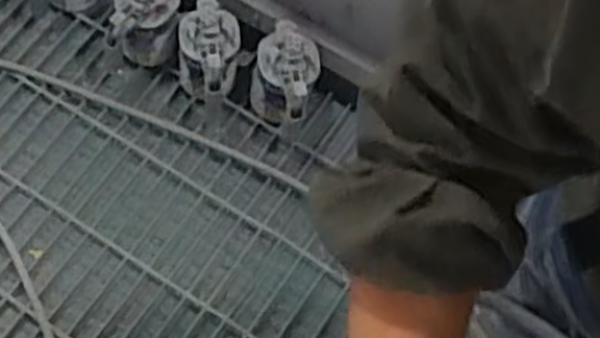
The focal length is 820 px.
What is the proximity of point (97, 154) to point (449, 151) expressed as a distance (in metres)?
1.205

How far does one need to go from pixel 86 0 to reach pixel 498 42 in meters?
1.428

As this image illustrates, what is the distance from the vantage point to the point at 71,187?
1.486 meters

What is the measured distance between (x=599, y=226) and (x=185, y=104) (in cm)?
113.2

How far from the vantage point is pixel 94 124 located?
1.556 metres

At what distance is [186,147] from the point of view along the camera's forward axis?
5.116ft

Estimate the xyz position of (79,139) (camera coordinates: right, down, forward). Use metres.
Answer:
(-0.423, -0.059, 1.538)

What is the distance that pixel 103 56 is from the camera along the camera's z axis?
1.615 m

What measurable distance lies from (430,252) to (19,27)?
55.97 inches

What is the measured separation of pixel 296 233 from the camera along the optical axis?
1.500 meters

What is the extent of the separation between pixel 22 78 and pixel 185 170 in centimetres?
38.0

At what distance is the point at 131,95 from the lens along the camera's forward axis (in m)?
1.587

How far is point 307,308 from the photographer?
57.38 inches

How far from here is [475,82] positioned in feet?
1.266

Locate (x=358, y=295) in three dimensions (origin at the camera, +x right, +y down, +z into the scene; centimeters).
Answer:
(3.1, 6.8, 44.2)

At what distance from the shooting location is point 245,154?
1.562m

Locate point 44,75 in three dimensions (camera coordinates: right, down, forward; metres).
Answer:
(-0.503, -0.186, 1.574)
